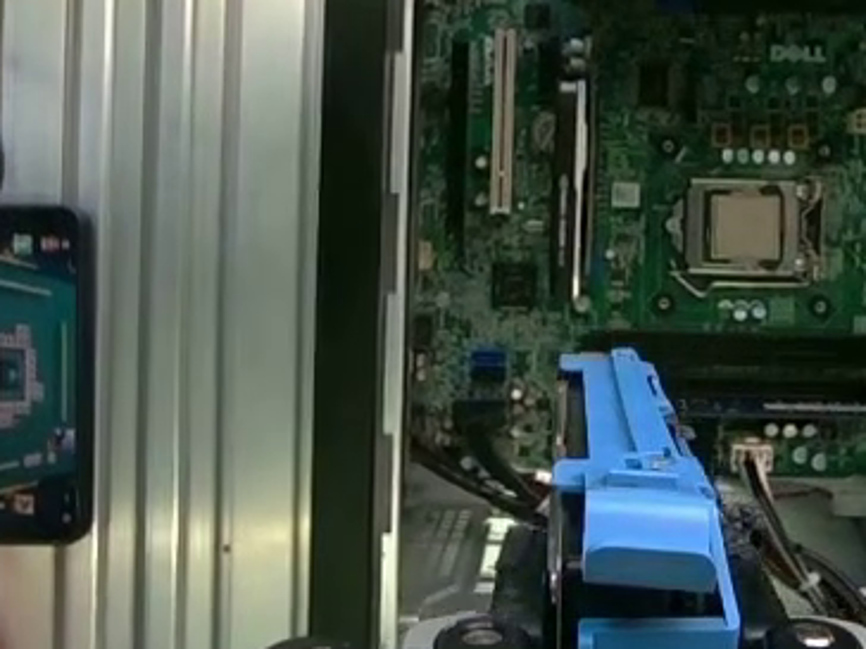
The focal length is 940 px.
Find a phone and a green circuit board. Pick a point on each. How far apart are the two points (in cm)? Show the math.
Phone: at (8, 272), depth ≈ 45.2 cm
Green circuit board: at (743, 148), depth ≈ 44.9 cm
Difference across the image ≈ 35.9 cm
Depth difference = 45.2 − 44.9 = 0.3 cm
Straight-line distance = √(difference across the image² + depth difference²) = √(35.9² + 0.3²) = 35.9 cm
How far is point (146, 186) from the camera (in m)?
0.465
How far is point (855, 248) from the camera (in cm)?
45.0
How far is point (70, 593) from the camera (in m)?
0.466
